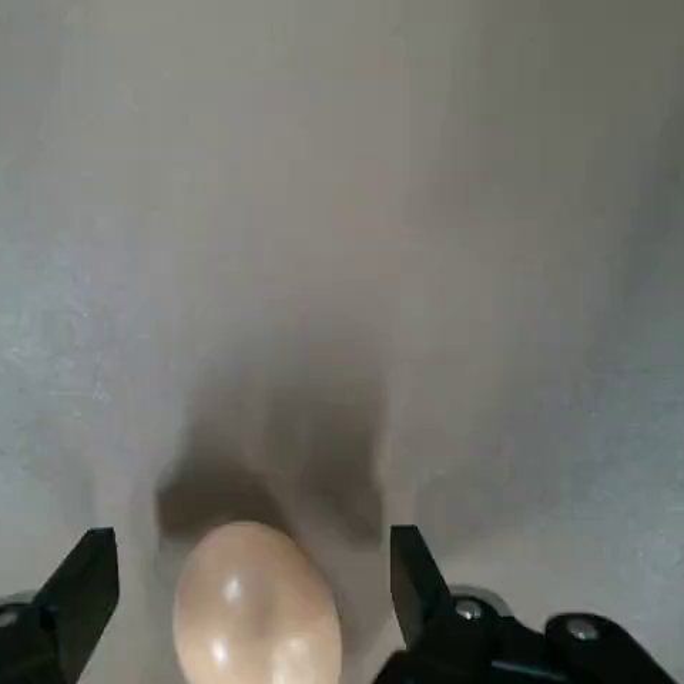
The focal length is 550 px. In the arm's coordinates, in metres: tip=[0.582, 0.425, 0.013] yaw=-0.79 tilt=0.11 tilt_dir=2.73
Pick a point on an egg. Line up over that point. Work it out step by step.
Egg: pixel (255, 620)
Where the gripper would land: (258, 537)
Gap right in the picture ~ 0.004 m
Gap up in the picture ~ -0.007 m
Picture right, in the arm's axes = (cos(yaw), sin(yaw)) = (cos(-0.79), sin(-0.79)) = (0.704, -0.710)
Picture up, in the arm's axes = (-sin(yaw), cos(yaw)) = (0.710, 0.704)
Move = gap right * picture right + gap up * picture up = 0.004 * (0.704, -0.710) + (-0.007) * (0.710, 0.704) = (-0.002, -0.008) m
Goal = tip + move = (0.582, 0.425) + (-0.002, -0.008) = (0.580, 0.417) m
Distance to move = sqrt((-0.002)**2 + (-0.008)**2) = 0.008 m
Lined up to begin with (within 0.02 m)? 0.008 < 0.02, so yes
